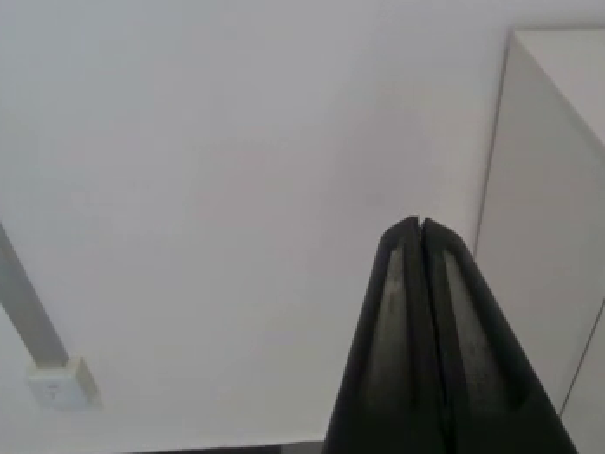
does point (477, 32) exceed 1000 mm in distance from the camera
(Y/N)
N
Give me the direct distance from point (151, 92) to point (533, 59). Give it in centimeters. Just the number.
34.9
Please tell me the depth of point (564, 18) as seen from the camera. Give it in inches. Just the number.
20.2
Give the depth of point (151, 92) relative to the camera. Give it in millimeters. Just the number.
569
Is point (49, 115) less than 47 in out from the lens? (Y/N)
Y
